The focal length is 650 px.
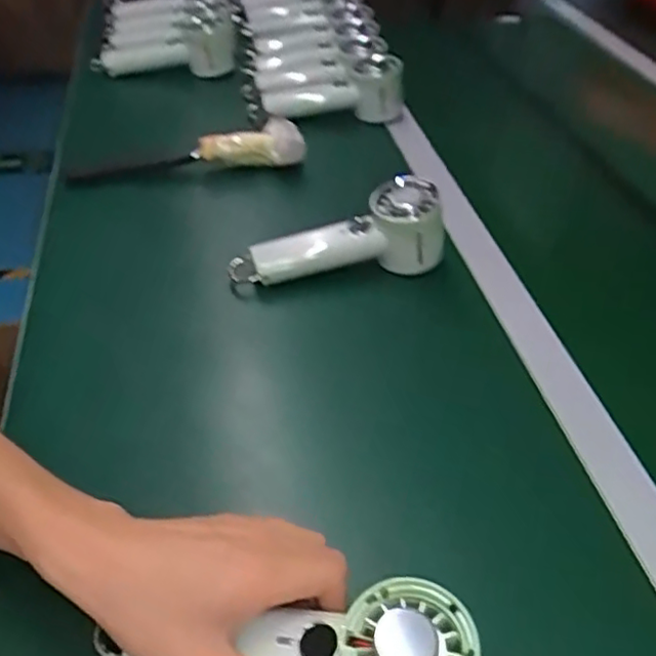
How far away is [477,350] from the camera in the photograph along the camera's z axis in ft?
1.79

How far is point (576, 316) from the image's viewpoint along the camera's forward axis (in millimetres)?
1611

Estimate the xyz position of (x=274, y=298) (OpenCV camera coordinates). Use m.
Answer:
(-0.050, -0.027, 0.600)

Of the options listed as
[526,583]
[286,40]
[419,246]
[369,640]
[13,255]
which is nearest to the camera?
[369,640]

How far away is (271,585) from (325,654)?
4.3 centimetres

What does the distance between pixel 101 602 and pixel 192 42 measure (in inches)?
33.13

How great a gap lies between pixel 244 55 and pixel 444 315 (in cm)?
62.5

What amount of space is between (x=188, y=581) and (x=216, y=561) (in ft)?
0.06

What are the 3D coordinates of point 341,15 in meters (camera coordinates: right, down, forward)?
(0.022, -0.505, 1.050)

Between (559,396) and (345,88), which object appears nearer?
(559,396)

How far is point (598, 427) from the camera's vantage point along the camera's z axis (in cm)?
51.1

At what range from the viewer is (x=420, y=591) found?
12.66 inches

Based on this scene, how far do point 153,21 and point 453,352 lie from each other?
31.22 inches

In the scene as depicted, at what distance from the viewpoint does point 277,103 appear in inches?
38.25

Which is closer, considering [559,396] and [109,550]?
[109,550]

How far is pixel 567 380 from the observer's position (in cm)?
54.4

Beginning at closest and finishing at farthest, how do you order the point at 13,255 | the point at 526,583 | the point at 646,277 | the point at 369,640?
the point at 369,640, the point at 526,583, the point at 646,277, the point at 13,255

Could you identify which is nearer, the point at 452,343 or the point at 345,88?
the point at 452,343

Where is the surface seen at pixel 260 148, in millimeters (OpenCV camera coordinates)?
(-77, -207, 748)

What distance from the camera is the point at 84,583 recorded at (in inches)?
12.35

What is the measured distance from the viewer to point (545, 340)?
0.57m

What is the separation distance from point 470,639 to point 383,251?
1.220 ft

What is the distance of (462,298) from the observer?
0.58 m
